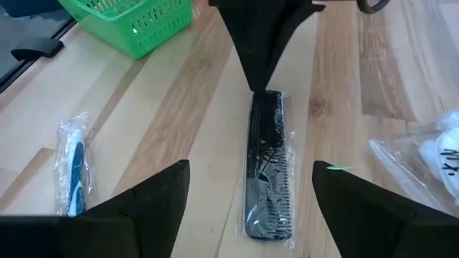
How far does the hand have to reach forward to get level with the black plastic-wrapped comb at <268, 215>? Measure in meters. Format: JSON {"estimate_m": 0.030}
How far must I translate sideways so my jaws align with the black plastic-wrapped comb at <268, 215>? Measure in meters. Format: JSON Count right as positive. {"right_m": 0.016}
